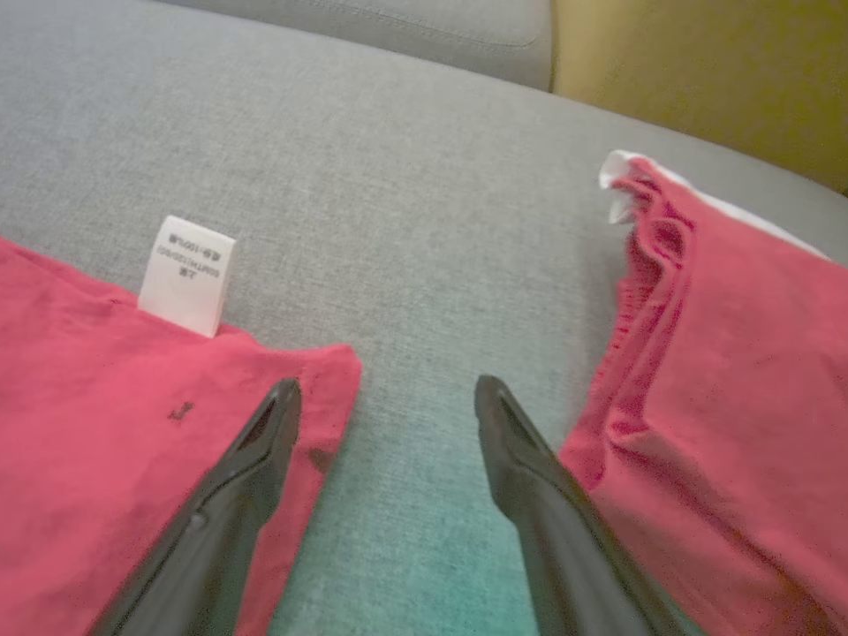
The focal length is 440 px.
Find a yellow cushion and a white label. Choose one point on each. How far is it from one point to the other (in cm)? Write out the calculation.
Yellow cushion: at (740, 71), depth ≈ 34.8 cm
White label: at (188, 273), depth ≈ 13.4 cm
Gap in the image plane ≈ 41.8 cm
Depth gap = 34.8 − 13.4 = 21.4 cm
Straight-line distance = √(gap in the image plane² + depth gap²) = √(41.8² + 21.4²) = 47.0 cm
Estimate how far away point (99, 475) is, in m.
0.105
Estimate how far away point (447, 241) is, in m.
0.185
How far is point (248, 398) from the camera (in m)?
0.119
